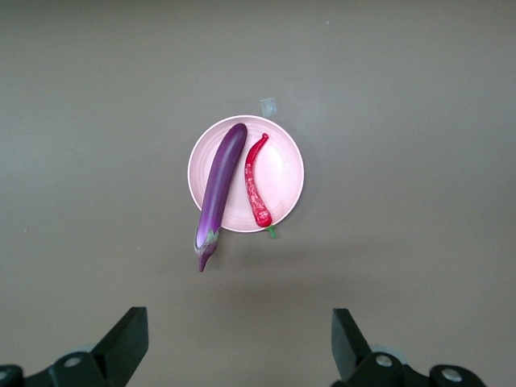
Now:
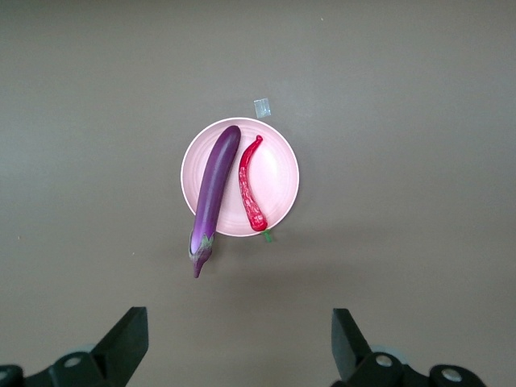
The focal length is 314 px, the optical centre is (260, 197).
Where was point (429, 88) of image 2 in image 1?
[431, 90]
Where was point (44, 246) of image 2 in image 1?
[50, 240]
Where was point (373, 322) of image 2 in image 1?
[376, 320]
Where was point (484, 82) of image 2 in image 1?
[485, 85]
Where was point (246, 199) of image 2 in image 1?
[251, 195]
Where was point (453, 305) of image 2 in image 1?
[455, 305]
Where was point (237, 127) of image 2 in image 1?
[244, 125]
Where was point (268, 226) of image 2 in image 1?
[273, 223]
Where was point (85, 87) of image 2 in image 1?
[96, 84]
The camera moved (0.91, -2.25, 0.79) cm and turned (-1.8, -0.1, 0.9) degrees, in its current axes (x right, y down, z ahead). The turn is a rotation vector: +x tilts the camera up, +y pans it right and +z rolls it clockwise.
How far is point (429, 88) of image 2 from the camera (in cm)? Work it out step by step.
In image 1: (431, 90)
Lens distortion: small
With the camera's turn undone = (431, 90) rotated by (1.8, 0.1, -0.9) degrees = (432, 76)
Parallax in y = 76 - 88 = -12 px
Pixels from centre = 76 - 197 = -121 px
Depth = (focal length * move down - pixels from centre * move ahead) / parallax = (314 * (-2.25) - (-121) * 0.79) / (-12) = (-706.5 - (-95.59)) / (-12) = -610.91 / (-12) = 50.9 cm
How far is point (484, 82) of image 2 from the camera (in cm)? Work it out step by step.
In image 1: (485, 85)
Lens distortion: small
With the camera's turn undone = (485, 85) rotated by (1.8, 0.1, -0.9) degrees = (487, 70)
Parallax in y = 70 - 82 = -12 px
Pixels from centre = 70 - 197 = -127 px
Depth = (focal length * move down - pixels from centre * move ahead) / parallax = (314 * (-2.25) - (-127) * 0.79) / (-12) = (-706.5 - (-100.33)) / (-12) = -606.17 / (-12) = 50.5 cm
